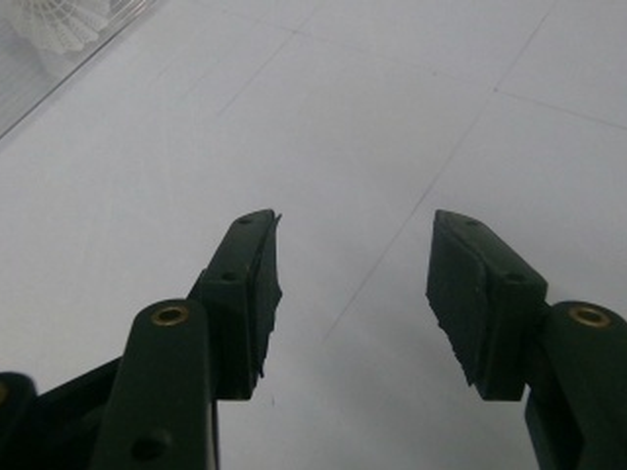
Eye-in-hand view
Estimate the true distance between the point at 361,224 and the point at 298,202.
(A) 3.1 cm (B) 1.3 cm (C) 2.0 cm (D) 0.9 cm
(A)
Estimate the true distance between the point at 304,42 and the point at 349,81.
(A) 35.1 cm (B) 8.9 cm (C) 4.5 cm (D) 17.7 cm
(C)
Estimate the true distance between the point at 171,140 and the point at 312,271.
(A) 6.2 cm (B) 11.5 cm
(B)
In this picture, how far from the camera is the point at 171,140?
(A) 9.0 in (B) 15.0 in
(A)
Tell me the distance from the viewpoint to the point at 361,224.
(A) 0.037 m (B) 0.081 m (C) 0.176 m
(C)
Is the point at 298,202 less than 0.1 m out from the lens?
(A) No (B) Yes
(A)
